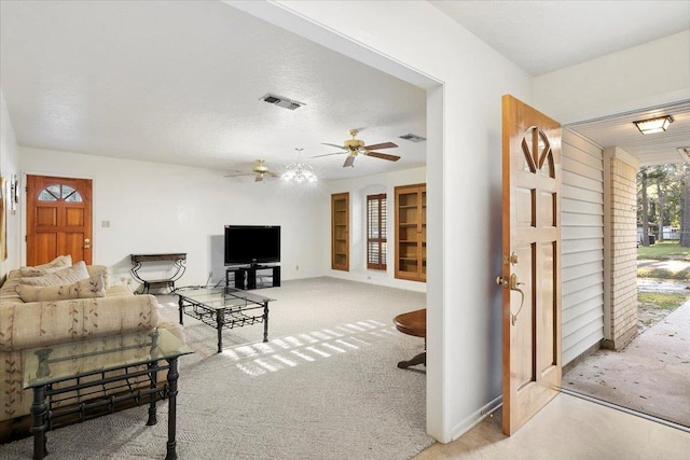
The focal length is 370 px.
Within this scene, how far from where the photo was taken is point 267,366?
127 inches

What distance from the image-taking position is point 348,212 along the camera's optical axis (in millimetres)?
8711

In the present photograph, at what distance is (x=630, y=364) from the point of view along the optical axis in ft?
11.0

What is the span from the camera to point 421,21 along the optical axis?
6.47 feet

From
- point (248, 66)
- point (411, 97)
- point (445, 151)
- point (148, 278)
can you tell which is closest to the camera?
point (445, 151)

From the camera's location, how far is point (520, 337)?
87.6 inches

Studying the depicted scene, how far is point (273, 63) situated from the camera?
2.73 metres

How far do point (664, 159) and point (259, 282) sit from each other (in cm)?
690

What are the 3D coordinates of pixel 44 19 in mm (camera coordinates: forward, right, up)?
(2199, -1804, 1263)

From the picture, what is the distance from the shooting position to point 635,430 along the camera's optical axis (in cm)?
222

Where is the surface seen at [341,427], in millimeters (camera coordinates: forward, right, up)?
(2248, -23, -1212)

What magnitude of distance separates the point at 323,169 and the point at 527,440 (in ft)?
19.5

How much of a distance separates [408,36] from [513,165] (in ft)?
3.08

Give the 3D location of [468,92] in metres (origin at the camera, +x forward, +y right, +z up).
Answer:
(2.28, 0.77, 0.86)

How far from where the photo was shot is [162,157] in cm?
628

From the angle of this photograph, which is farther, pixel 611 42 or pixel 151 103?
pixel 151 103

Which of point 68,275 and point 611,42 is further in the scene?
point 68,275

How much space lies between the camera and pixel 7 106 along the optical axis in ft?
12.2

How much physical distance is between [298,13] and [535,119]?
170cm

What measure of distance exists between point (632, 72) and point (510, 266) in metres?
1.61

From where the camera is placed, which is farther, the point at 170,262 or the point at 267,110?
the point at 170,262

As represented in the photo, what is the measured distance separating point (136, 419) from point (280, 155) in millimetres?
4381

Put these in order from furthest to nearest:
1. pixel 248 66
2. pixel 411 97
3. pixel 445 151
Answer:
1. pixel 411 97
2. pixel 248 66
3. pixel 445 151
